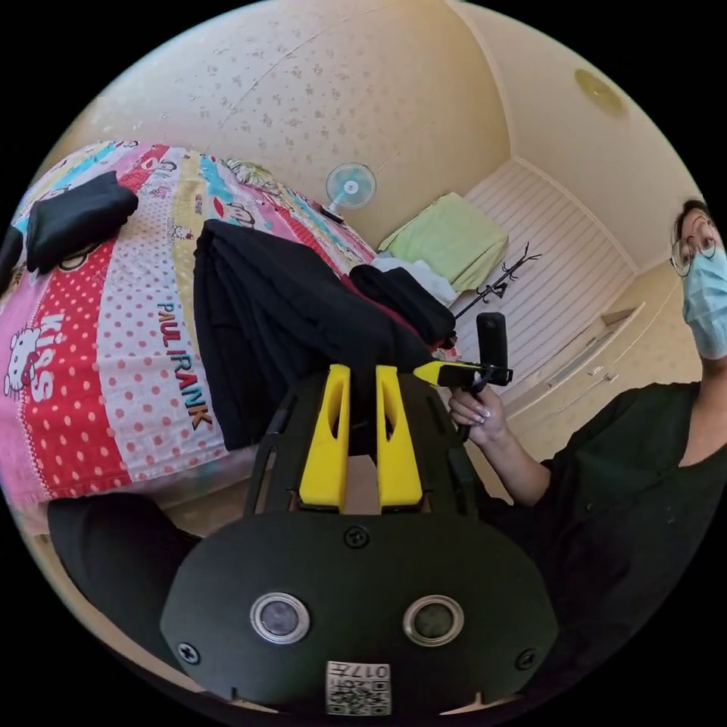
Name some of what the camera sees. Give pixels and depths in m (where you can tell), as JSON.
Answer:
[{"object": "green cloth", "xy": [450, 238], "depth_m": 1.880}, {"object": "folded black garment", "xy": [76, 216]}, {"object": "person", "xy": [628, 469]}, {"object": "small fan", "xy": [350, 185]}, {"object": "coat rack", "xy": [500, 284]}, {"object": "cartoon-print bedspread", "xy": [113, 363]}]

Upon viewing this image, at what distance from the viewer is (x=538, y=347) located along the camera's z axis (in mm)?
1839

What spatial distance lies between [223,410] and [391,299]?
0.552 meters

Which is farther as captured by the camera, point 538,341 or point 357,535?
point 538,341

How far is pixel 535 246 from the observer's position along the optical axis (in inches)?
63.89

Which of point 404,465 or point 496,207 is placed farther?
point 496,207

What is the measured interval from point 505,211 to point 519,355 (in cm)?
164.2

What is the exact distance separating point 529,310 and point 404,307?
2.051 metres

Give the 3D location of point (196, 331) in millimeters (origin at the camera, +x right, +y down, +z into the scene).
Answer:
(-217, -53, 217)

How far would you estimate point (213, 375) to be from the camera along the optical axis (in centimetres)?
20.7

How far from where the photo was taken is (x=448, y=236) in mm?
1885

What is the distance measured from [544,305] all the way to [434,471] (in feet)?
8.420

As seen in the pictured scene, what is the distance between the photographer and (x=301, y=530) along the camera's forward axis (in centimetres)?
4.6

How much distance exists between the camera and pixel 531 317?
1.820 metres

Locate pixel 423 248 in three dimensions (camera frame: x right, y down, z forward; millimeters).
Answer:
(600, -1333, 2020)

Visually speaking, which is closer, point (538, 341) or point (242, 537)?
point (242, 537)

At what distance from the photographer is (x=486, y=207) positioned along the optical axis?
1782 millimetres

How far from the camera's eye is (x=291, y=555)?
0.040 meters
